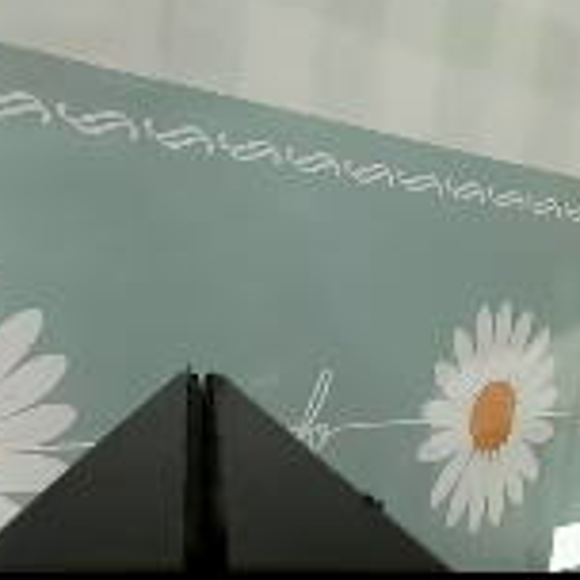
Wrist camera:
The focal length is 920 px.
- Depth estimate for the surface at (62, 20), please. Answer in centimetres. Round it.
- 29 cm
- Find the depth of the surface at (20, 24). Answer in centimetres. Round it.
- 29 cm
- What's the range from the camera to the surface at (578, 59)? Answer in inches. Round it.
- 20 in
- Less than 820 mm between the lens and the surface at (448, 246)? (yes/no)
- Yes
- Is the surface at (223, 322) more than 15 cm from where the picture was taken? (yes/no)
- Yes
